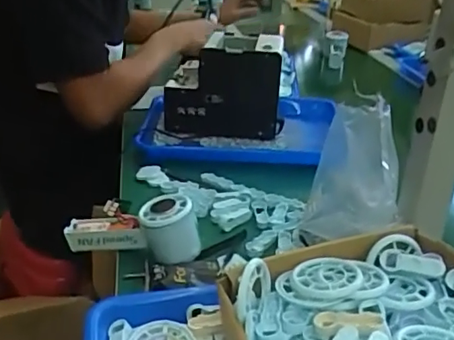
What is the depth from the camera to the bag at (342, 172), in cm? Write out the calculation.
Edge pixels: (354, 81), (306, 241)
Physical size across the view ≈ 17.1 cm
Size in pixels = sqrt((354 - 306)^2 + (241 - 81)^2) = 167 px
Focal length ≈ 530 px
Distance from the camera = focal length * physical size / size in pixels = 530 * 17.1 / 167 = 54.3 cm
